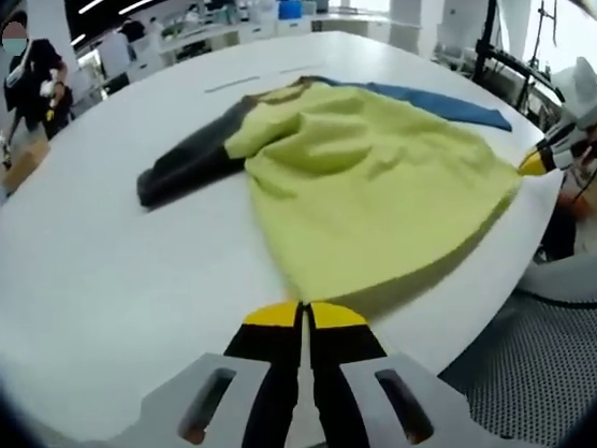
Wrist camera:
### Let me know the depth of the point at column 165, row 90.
Depth: 47.7 cm.

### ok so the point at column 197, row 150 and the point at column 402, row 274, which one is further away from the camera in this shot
The point at column 197, row 150, I'd say.

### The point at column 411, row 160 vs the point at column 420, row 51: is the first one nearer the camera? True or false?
True.

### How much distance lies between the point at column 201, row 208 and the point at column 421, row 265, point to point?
About 20.7 cm apart.

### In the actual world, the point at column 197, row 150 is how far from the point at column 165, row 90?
Estimated: 44.8 cm.

